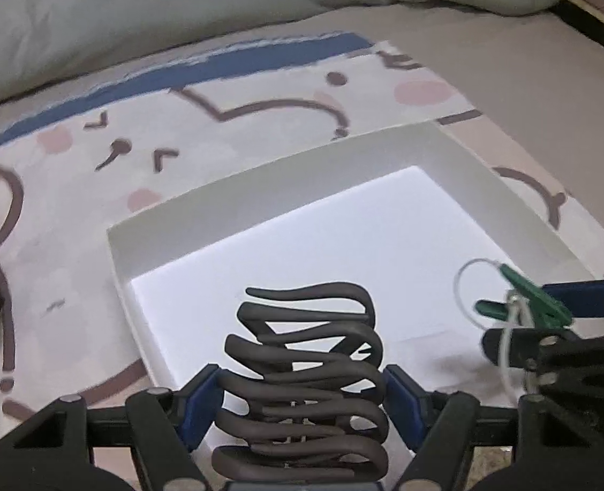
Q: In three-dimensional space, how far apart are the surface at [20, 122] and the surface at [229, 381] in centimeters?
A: ~41.7 cm
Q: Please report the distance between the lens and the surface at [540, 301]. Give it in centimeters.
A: ~16.3 cm
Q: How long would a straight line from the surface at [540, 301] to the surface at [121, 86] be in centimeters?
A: ~43.9 cm
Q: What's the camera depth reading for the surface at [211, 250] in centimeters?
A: ~27.2 cm
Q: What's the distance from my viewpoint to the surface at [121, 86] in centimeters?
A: ~39.2 cm
